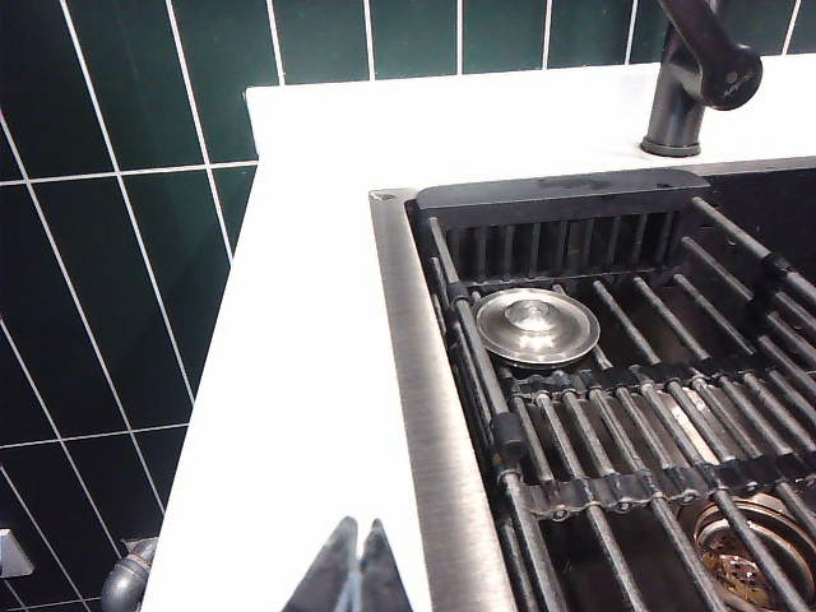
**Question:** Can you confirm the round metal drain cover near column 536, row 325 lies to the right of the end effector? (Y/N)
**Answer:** Y

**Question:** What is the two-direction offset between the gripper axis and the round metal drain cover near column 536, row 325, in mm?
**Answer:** 82 to the right, 111 down

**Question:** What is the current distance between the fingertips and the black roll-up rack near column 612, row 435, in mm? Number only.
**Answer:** 250

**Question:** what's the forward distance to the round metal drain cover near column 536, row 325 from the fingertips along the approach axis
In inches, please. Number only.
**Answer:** 10.0

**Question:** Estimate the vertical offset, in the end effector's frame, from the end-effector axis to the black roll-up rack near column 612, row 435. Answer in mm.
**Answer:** 134 down

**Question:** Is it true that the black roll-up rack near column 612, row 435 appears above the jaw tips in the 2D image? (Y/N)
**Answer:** Y

